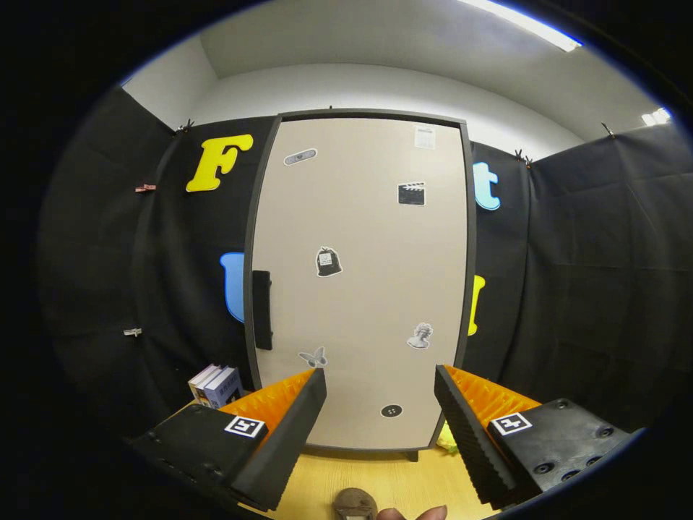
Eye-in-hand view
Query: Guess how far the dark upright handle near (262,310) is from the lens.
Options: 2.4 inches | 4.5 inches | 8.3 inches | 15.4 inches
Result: 15.4 inches
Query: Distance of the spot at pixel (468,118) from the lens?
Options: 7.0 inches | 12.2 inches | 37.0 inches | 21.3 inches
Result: 37.0 inches
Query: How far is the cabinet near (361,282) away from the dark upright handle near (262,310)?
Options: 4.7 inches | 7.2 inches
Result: 7.2 inches
